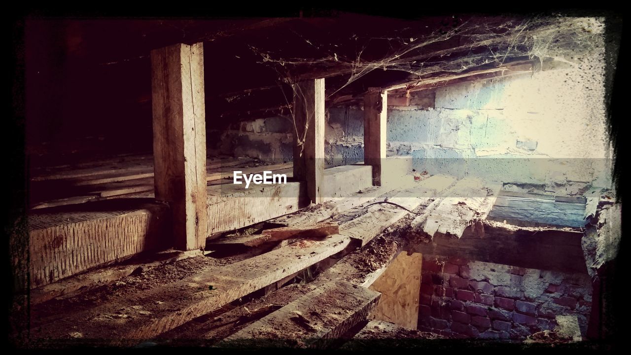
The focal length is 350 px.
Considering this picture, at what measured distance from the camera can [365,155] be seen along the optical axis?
14.4ft

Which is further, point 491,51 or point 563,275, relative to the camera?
point 563,275

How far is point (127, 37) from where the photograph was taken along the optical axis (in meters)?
1.88

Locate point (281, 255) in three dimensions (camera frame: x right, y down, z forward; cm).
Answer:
(-19, 43, 192)

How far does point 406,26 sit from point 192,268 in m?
1.69

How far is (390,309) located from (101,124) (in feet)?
13.5

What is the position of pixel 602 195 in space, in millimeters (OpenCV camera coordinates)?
(3471, 218, 4199)

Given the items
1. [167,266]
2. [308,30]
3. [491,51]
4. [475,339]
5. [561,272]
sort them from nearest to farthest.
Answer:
[475,339] < [167,266] < [308,30] < [491,51] < [561,272]

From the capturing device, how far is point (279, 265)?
175 centimetres

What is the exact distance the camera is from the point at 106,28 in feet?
6.19

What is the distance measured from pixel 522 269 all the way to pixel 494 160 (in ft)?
6.68

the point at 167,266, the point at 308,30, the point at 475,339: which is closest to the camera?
the point at 475,339

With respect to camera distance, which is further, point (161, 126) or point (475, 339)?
point (161, 126)

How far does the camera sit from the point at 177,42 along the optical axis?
172 cm

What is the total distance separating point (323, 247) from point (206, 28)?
133 centimetres

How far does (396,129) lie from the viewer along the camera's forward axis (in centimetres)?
565

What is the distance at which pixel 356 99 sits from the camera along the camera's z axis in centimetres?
499

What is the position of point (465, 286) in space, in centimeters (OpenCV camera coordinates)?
(176, 128, 408)

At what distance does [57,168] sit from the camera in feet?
10.8

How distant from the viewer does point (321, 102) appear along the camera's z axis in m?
3.09

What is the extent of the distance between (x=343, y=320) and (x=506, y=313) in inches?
133

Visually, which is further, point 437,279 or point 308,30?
point 437,279

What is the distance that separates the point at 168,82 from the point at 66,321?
1.15 meters
